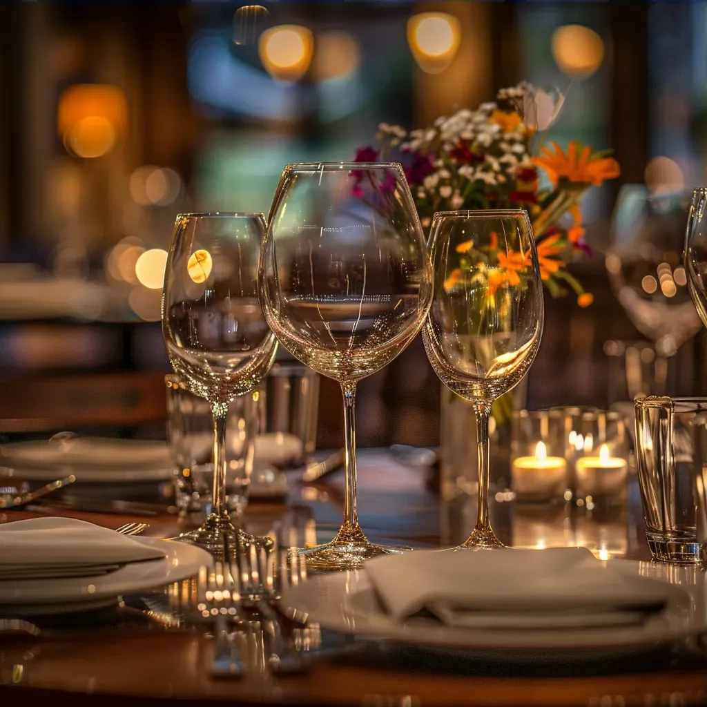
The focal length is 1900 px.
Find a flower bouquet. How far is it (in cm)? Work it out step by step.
Position in the image: (505, 176)
Edges: (384, 123), (583, 227)
Size in the image = √((583 - 384)² + (227 - 123)²) = 225 px
Actual size ≈ 15.3 cm
Depth = focal length × actual size / size in the image = 1900 × 15.3 / 225 = 129.2 cm
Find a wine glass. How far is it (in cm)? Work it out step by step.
Position in the image: (344, 293)
Edges: (344, 163), (346, 567)
Size in the image = √((346 - 344)² + (567 - 163)²) = 404 px
Actual size ≈ 22.0 cm
Depth = focal length × actual size / size in the image = 1900 × 22.0 / 404 = 103.5 cm
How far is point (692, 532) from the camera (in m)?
1.032
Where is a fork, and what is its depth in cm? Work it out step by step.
Position in the image: (265, 610)
Edges: (242, 545), (293, 674)
Size in the image = √((293 - 242)² + (674 - 545)²) = 139 px
Actual size ≈ 6.8 cm
Depth = focal length × actual size / size in the image = 1900 × 6.8 / 139 = 92.9 cm
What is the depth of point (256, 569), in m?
1.007
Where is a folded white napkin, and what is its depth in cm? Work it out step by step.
Position in the image: (511, 588)
Edges: (372, 582), (667, 596)
Size in the image = √((667 - 372)² + (596 - 582)²) = 295 px
Actual size ≈ 13.5 cm
Depth = focal length × actual size / size in the image = 1900 × 13.5 / 295 = 86.9 cm
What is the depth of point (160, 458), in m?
1.370
